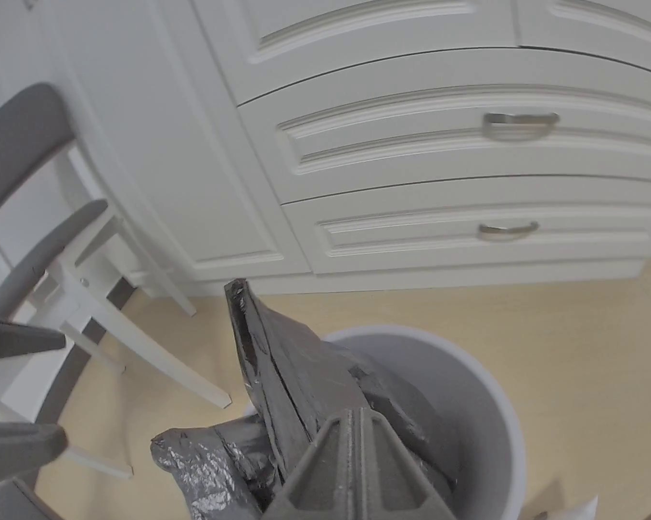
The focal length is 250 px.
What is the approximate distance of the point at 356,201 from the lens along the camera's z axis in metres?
0.417

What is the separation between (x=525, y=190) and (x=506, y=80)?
0.171 metres

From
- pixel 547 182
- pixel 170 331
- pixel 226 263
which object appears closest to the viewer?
pixel 547 182

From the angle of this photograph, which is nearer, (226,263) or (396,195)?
(396,195)

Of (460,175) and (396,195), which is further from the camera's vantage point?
(396,195)

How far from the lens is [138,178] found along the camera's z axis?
487 millimetres

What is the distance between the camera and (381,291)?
0.565m

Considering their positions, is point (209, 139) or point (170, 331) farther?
point (170, 331)

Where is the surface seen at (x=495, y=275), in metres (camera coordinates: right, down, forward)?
(0.353, 0.026, 0.447)

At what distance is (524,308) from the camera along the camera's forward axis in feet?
1.324

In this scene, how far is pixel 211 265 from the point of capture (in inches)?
25.31

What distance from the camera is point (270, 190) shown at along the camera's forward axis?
0.442 meters

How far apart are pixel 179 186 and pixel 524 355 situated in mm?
748

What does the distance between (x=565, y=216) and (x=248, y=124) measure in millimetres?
545

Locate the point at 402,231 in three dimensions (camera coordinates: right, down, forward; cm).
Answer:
(13.7, -5.2, 43.4)

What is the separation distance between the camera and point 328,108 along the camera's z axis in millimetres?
323

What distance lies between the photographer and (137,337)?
32.0 cm

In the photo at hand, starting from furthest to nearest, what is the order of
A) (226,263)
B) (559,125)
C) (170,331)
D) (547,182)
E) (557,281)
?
(170,331), (226,263), (557,281), (547,182), (559,125)

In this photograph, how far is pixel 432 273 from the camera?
49.0cm

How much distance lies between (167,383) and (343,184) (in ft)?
2.161

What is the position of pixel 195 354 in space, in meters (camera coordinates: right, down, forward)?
(-0.360, 0.249, 0.612)

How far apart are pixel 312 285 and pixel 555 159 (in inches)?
21.71

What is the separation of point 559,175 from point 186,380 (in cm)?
71.4
